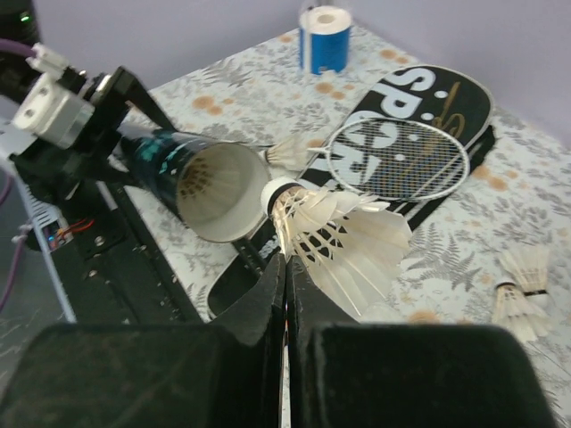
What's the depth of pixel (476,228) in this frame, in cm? 54.6cm
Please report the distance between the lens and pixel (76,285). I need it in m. 0.513m
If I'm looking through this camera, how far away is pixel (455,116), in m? 0.667m
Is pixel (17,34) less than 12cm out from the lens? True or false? false
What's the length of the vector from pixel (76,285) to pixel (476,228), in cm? 61.7cm
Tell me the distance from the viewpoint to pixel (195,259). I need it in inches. 21.0in
